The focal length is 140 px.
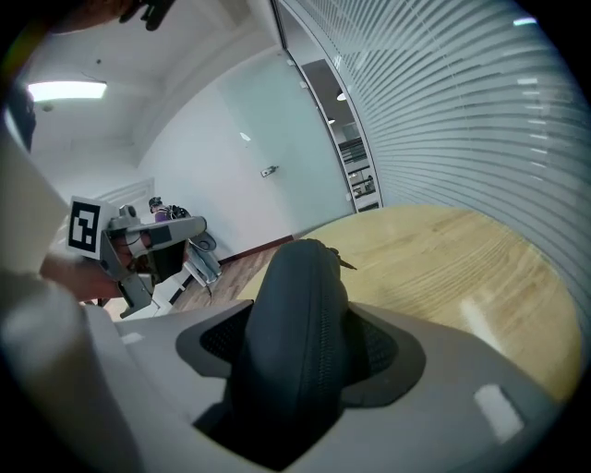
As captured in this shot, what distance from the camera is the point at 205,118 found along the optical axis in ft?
4.12

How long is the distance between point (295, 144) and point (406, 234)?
60.07 inches

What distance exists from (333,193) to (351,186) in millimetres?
232

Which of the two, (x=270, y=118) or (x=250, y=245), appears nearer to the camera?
(x=270, y=118)

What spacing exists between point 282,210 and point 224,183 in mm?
850

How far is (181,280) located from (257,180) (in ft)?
7.96

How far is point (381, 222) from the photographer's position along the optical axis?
31.7cm

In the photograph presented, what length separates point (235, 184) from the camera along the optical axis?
5.442 feet

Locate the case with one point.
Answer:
(301, 305)

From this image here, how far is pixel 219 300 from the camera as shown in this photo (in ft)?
4.97

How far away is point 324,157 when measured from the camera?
1.43 meters

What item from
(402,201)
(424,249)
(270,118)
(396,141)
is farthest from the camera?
(270,118)

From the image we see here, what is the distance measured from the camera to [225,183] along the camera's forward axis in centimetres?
166.0

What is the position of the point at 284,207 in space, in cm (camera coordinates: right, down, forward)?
(-15.9, -34.4, 175.3)

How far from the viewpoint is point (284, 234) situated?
6.400ft

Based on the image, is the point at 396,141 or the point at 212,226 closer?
the point at 396,141

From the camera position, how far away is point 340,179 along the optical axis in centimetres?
153.5

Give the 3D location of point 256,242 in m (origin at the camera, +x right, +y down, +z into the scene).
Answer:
(-0.625, 0.125, 2.069)
